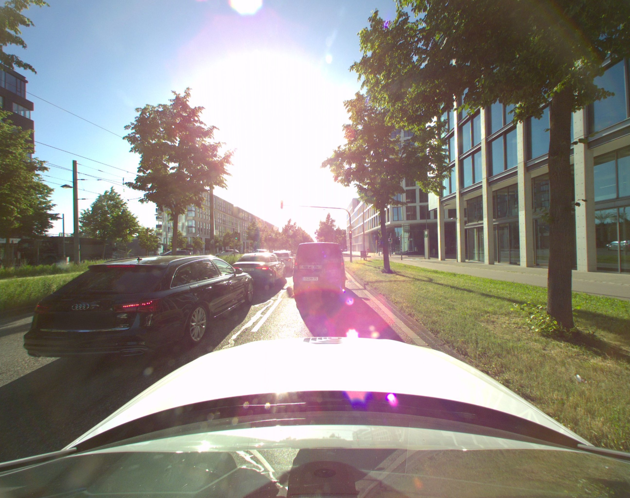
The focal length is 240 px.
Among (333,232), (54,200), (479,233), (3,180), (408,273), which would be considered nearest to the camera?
(408,273)

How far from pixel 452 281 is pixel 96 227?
43.3 m

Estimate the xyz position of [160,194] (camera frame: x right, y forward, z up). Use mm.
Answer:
(-7992, 11883, 2651)

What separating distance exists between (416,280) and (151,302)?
928 cm

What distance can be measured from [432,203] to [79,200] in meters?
37.7

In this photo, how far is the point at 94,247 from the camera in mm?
34688

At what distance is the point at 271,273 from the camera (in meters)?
9.43

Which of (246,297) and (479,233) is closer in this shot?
(246,297)

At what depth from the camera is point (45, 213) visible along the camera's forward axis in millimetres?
24162

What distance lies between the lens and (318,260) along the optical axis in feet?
24.9

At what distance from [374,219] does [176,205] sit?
186 ft

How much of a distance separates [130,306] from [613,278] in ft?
54.6

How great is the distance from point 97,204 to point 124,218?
15721 mm

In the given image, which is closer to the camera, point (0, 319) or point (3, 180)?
point (0, 319)

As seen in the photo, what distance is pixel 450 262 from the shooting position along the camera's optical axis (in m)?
23.2

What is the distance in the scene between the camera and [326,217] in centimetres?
6888

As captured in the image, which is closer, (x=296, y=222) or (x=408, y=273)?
(x=408, y=273)

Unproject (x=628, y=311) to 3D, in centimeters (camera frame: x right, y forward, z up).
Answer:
(673, 514, -137)

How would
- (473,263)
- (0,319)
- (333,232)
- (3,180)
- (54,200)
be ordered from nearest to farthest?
(0,319), (3,180), (473,263), (54,200), (333,232)

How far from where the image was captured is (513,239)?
797 inches

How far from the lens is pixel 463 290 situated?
301 inches

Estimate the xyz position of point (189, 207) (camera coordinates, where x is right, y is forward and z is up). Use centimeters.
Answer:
(-865, 1572, 264)

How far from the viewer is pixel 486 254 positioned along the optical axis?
20.8 metres
